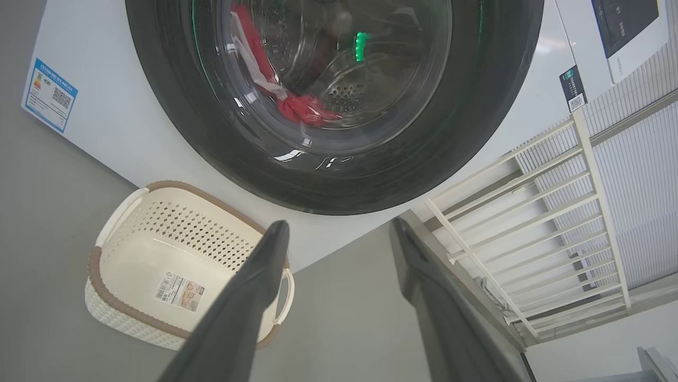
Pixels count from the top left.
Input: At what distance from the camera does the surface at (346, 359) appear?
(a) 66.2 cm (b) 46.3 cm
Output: a
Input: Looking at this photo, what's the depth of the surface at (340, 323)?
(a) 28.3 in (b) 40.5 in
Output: a
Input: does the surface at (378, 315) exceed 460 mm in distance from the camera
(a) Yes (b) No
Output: a
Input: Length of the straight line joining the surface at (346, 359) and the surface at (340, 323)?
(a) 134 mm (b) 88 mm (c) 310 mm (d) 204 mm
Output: b
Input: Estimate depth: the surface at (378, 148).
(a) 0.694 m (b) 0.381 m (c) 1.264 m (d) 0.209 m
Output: b
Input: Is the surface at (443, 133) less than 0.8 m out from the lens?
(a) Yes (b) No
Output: a
